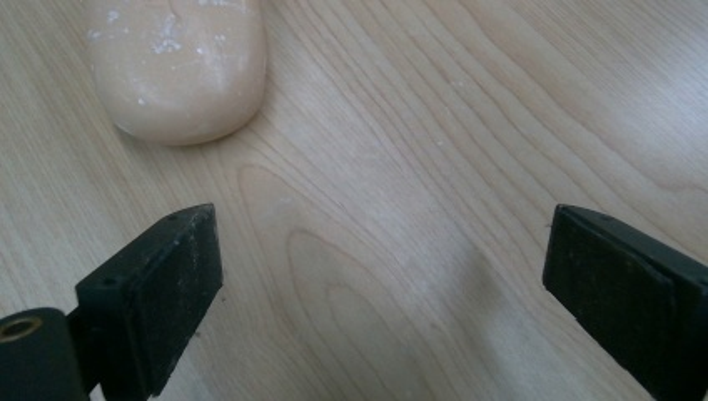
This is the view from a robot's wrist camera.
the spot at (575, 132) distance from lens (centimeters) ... 13.7
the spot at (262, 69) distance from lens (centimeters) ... 12.4
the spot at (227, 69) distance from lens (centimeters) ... 11.3
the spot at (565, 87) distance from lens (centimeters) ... 14.3
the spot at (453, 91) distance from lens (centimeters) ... 14.0
